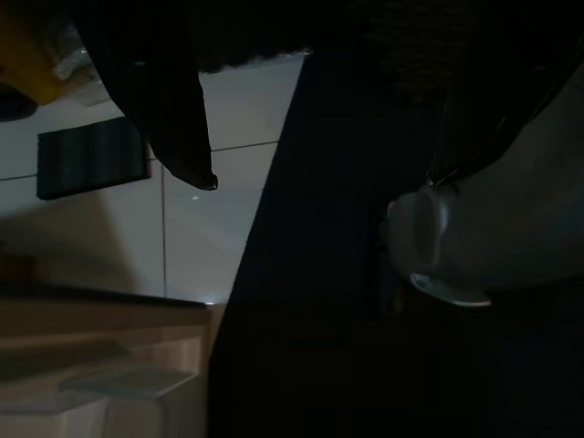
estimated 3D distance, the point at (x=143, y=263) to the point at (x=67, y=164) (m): 0.282
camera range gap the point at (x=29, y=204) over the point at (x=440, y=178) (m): 0.666
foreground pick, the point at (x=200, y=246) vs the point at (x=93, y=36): point at (x=93, y=36)
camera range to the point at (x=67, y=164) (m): 0.761
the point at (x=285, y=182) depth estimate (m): 0.651
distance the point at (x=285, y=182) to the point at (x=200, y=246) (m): 0.198
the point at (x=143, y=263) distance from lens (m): 0.702
